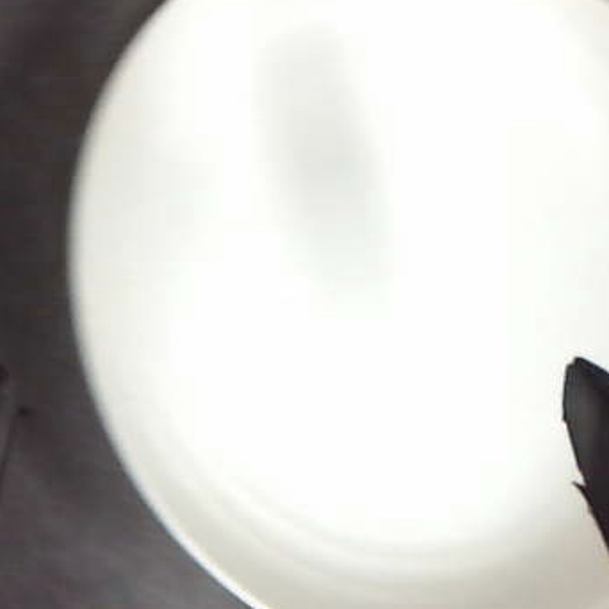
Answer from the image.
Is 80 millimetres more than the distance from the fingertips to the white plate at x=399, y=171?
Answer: Nope
